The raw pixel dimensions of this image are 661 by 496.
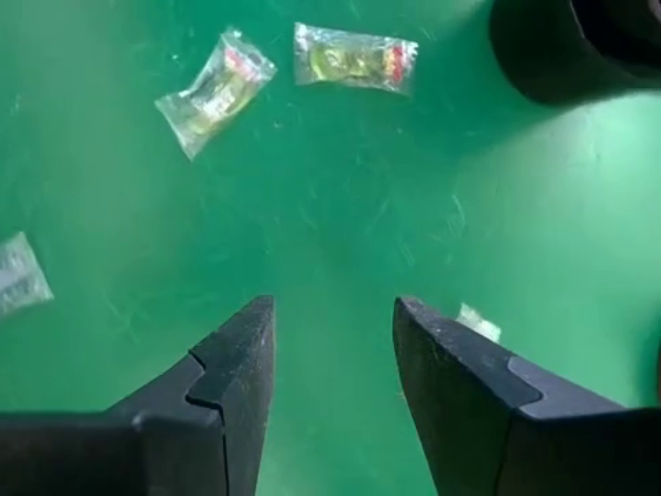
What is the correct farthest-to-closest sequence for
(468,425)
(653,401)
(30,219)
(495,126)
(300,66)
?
(653,401)
(495,126)
(300,66)
(30,219)
(468,425)

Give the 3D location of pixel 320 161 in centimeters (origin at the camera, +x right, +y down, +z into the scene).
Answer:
(-0.7, -5.5, 28.5)

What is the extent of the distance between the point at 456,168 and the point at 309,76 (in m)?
0.118

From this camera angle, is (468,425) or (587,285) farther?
(587,285)

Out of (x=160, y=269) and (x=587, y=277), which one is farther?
(x=587, y=277)

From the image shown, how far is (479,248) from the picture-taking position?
1.038 ft

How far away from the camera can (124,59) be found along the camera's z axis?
252mm

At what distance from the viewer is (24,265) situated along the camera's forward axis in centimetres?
23.0

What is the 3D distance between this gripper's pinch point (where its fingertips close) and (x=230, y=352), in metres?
0.041

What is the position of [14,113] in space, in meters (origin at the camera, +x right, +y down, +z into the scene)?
(-0.174, -0.074, 0.234)

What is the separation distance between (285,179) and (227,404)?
8.89 inches

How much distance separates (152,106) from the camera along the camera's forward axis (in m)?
0.256

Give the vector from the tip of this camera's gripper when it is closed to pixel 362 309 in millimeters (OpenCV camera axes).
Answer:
(16, 22, 181)

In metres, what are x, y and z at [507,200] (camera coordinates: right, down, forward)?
(0.125, -0.034, 0.324)

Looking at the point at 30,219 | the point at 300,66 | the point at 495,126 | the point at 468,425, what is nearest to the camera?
the point at 468,425

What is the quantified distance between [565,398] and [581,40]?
0.808 ft

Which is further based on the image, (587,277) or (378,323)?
(587,277)

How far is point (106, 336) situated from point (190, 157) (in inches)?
4.47

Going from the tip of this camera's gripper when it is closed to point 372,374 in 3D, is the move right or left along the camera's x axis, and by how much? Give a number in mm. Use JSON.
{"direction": "right", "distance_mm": 23}

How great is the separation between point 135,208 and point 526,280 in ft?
0.875

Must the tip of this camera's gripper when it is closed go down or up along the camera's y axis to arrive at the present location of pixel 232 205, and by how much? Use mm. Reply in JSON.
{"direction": "up", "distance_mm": 43}

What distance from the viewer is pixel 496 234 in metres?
0.321

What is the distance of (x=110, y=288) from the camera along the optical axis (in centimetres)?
24.7

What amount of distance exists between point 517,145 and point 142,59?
0.843ft

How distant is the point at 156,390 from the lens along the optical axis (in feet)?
0.204

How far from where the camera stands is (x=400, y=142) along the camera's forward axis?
30.1 cm

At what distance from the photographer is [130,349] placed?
24.9cm
